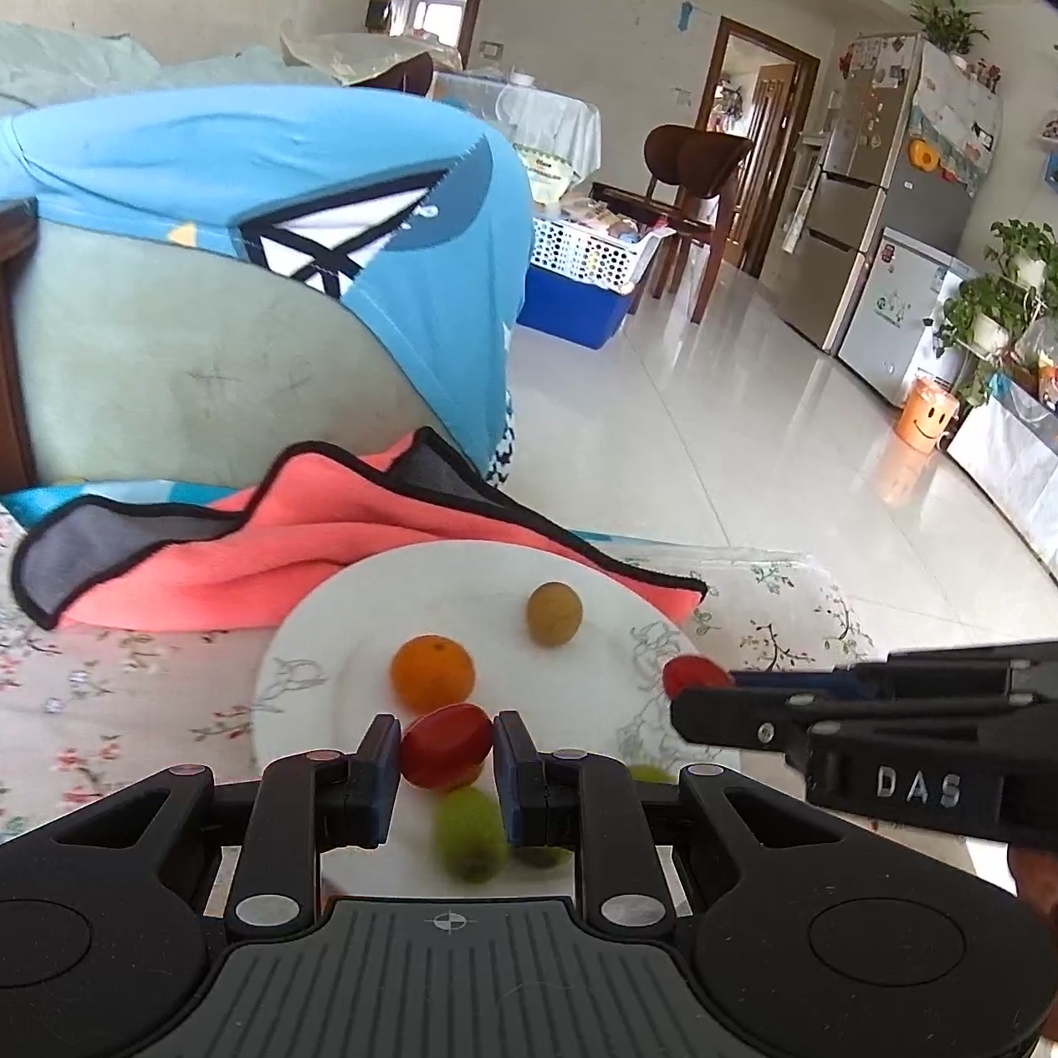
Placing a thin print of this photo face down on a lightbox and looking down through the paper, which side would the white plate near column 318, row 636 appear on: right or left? right
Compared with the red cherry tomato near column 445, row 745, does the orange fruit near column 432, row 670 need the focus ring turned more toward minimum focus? no
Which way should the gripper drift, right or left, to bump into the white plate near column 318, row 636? left
